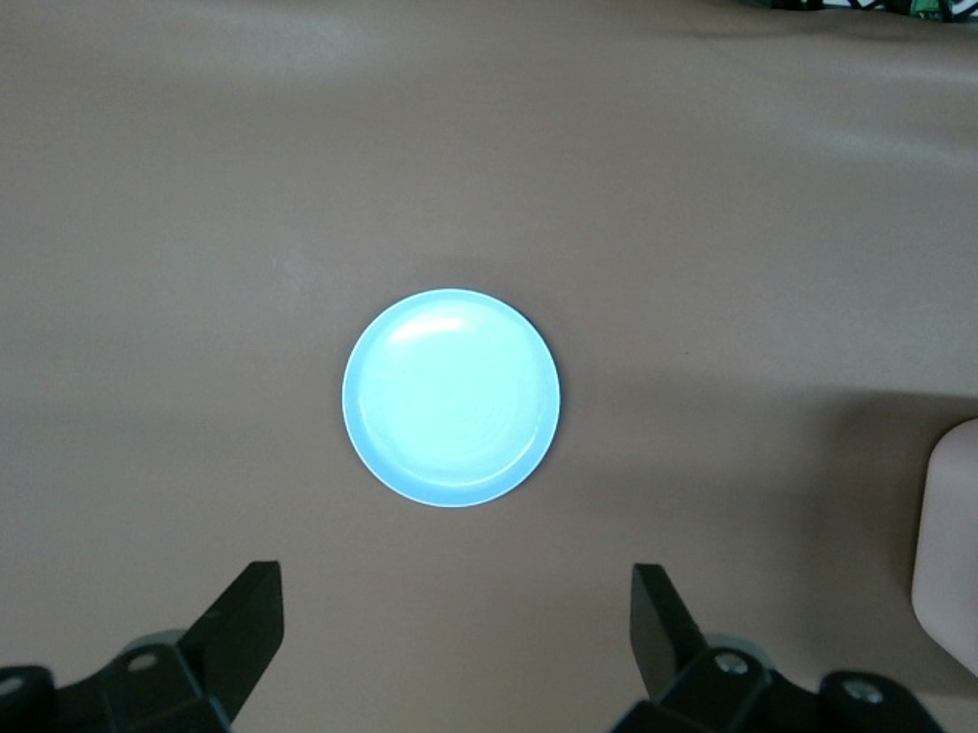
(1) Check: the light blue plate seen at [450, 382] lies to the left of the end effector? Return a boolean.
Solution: true
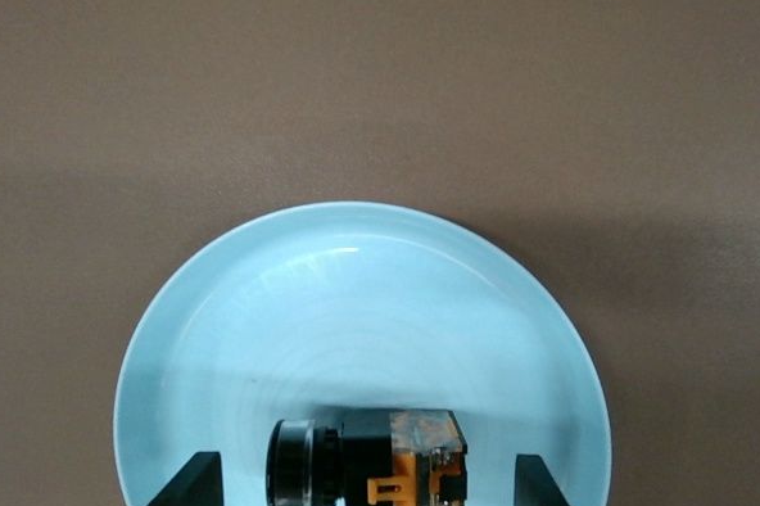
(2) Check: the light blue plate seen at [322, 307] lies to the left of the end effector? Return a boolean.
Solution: true
